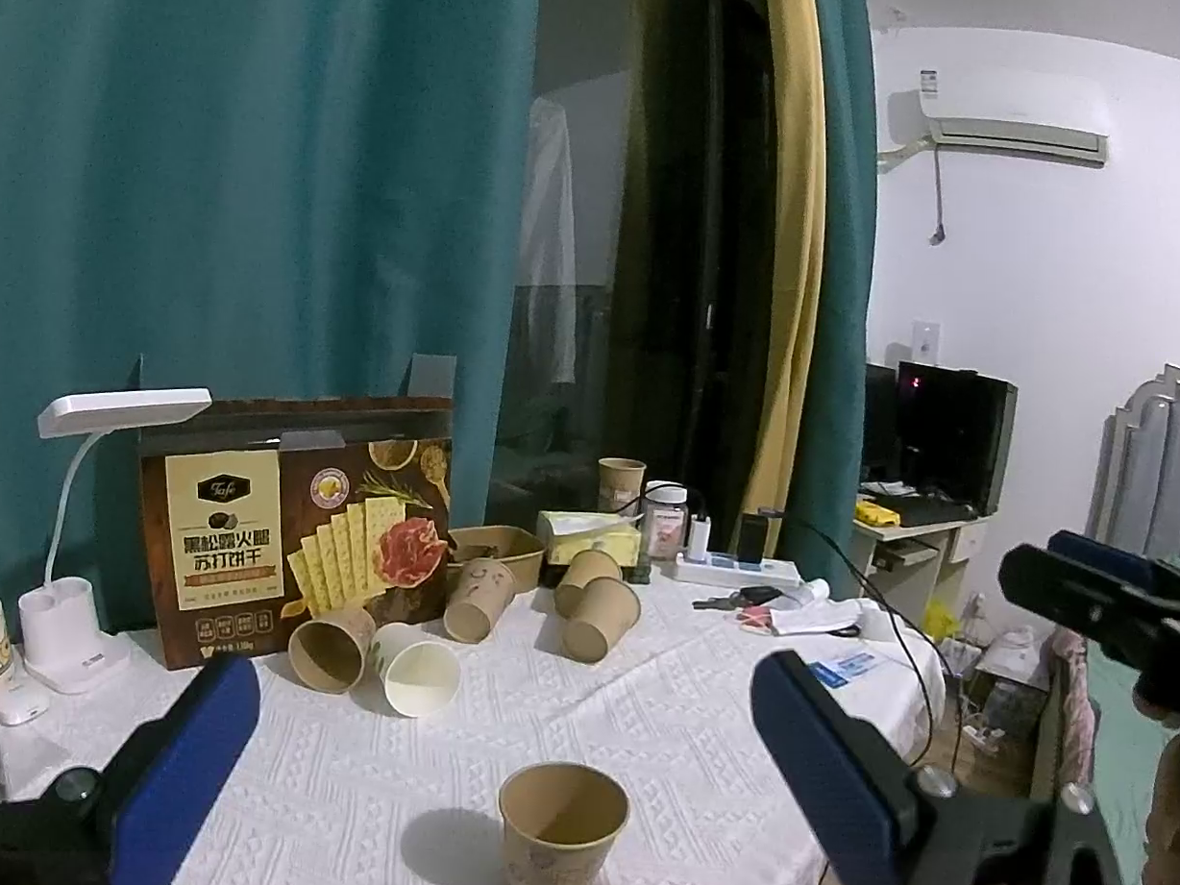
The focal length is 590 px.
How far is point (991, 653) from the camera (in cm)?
152.6
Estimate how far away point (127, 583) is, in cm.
57.6
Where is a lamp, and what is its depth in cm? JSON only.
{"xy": [68, 654], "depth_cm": 44.4}
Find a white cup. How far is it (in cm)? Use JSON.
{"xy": [421, 672], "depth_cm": 50.1}
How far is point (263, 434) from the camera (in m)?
0.518
